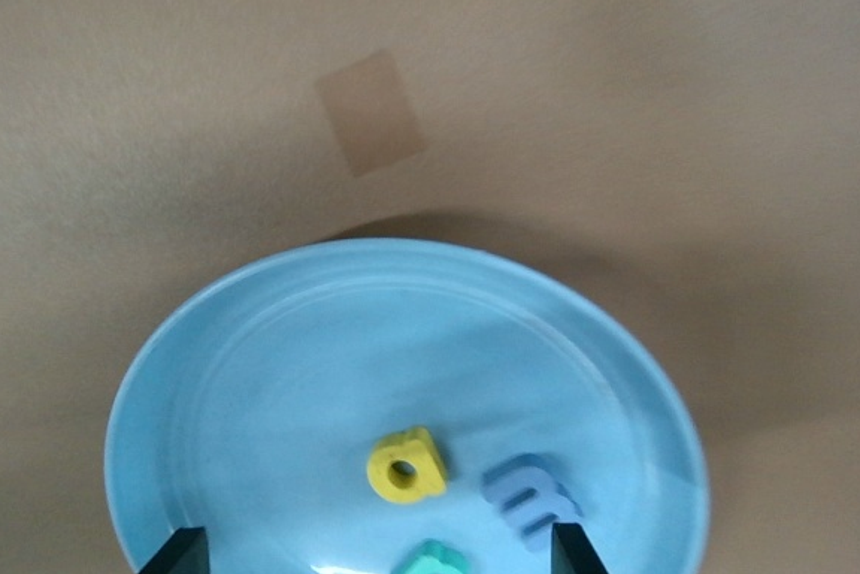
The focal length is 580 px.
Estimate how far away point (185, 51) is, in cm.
16.5
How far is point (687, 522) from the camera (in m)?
0.184
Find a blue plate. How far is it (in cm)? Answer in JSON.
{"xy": [238, 341], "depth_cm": 18.9}
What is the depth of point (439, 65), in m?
0.161
